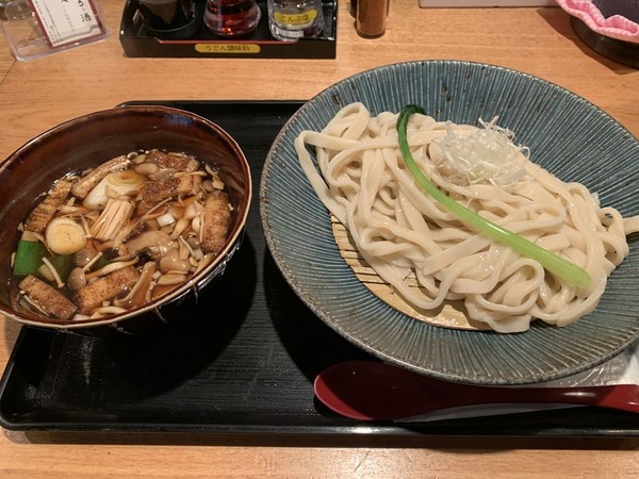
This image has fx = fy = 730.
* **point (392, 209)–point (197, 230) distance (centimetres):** 13.2
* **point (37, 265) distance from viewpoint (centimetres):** 44.3
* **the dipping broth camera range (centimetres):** 45.9
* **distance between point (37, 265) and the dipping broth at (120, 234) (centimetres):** 5.2
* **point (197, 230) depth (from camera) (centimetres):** 45.5
